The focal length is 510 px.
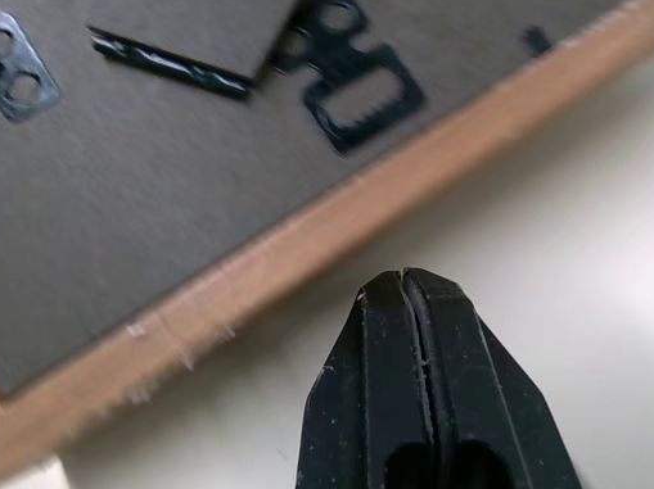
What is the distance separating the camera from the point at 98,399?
0.090 metres

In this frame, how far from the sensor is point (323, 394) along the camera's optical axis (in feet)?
0.216

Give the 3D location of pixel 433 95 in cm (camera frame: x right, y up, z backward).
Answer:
(2.2, 3.1, -10.4)

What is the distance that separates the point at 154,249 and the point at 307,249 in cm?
2.9

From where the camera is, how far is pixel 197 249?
0.319 ft

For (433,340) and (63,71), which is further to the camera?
(63,71)

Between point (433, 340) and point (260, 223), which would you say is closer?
point (433, 340)

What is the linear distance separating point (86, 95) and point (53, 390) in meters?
0.060

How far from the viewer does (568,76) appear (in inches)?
4.10

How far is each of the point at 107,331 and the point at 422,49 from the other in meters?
0.084

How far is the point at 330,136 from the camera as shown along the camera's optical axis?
0.103 metres

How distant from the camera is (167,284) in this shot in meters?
0.095

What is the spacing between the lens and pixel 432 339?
7.0 centimetres

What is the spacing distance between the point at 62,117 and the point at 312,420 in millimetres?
86

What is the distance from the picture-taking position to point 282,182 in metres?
0.100

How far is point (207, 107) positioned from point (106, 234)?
0.032 metres

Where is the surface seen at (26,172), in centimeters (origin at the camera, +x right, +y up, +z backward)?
(-6.1, 1.5, -10.6)

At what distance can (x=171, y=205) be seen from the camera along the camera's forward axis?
3.97 inches

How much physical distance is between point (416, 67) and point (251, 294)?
2.30 inches

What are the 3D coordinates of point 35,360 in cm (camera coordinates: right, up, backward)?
(-5.4, -2.1, -9.5)
